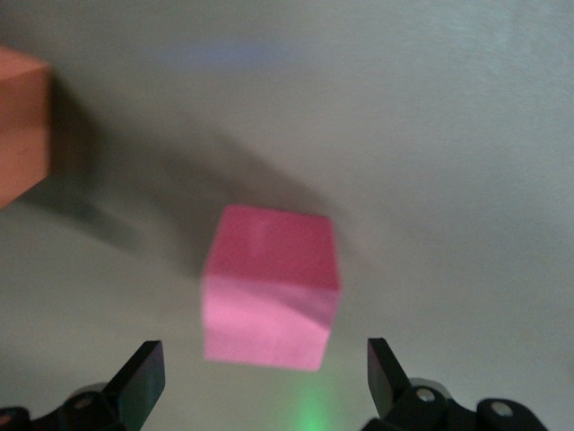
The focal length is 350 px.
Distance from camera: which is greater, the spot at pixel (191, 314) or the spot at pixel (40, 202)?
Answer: The spot at pixel (191, 314).
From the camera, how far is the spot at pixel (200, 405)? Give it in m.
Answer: 0.310 meters.
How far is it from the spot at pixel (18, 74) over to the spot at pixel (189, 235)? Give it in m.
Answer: 0.109 meters.
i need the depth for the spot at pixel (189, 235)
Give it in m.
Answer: 0.207 meters.
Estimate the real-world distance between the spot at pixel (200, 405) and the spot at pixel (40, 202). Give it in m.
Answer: 0.219 meters.
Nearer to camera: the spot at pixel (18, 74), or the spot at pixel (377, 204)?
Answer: The spot at pixel (18, 74).
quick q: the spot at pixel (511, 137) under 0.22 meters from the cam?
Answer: Yep.
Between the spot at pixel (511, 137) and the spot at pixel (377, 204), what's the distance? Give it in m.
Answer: 0.072 meters.
